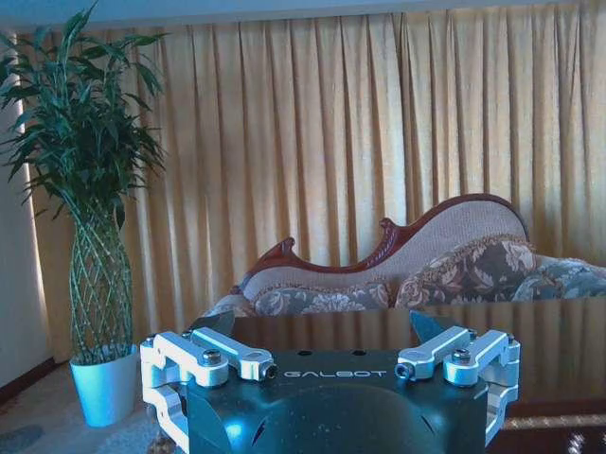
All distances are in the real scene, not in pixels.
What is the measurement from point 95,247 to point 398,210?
1.88 metres

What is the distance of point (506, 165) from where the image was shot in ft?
8.67

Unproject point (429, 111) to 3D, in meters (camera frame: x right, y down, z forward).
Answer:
(0.875, -0.849, 2.618)

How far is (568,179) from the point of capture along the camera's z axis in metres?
2.66

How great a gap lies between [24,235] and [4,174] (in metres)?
0.42

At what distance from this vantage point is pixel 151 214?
8.641ft

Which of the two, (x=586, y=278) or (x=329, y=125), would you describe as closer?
(x=586, y=278)

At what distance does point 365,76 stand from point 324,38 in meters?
0.39

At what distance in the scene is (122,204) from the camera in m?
2.02

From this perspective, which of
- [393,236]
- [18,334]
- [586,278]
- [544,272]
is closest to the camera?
[586,278]

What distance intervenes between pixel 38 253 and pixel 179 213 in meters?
1.03

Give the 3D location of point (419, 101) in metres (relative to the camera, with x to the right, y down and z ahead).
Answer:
(0.806, -0.912, 2.609)

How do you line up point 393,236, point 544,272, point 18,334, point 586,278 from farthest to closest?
point 18,334, point 393,236, point 544,272, point 586,278

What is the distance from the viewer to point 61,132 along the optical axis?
1766 millimetres

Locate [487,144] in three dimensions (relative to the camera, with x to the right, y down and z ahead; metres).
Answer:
(1.302, -0.625, 2.656)

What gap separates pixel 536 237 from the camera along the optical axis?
266.9 centimetres

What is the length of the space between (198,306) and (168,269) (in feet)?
1.14

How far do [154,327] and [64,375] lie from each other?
688mm

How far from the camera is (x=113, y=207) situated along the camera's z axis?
79.11 inches

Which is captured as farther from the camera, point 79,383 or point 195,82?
point 195,82

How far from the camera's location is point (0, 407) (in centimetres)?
221.1

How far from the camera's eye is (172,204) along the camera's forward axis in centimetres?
263.6

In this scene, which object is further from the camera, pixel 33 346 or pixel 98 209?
pixel 33 346
